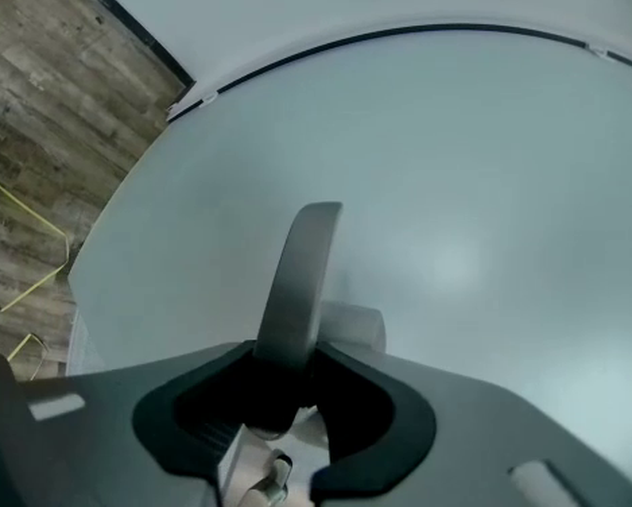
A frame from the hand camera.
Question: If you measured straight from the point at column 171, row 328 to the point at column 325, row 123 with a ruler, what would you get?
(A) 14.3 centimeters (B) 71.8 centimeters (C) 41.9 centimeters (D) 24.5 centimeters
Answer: (C) 41.9 centimeters

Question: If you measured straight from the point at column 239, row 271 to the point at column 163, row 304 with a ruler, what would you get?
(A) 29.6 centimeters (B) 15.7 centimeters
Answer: (B) 15.7 centimeters

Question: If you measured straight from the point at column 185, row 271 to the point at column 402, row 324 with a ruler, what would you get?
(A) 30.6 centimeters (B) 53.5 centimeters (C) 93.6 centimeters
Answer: (A) 30.6 centimeters

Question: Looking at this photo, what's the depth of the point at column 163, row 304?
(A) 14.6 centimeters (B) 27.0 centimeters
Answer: (B) 27.0 centimeters

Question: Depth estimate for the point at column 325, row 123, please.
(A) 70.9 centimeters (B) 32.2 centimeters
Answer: (B) 32.2 centimeters

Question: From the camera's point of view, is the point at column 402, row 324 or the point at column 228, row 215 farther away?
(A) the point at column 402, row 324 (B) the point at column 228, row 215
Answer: (B) the point at column 228, row 215

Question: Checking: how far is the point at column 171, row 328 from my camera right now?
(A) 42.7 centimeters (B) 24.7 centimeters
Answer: (B) 24.7 centimeters

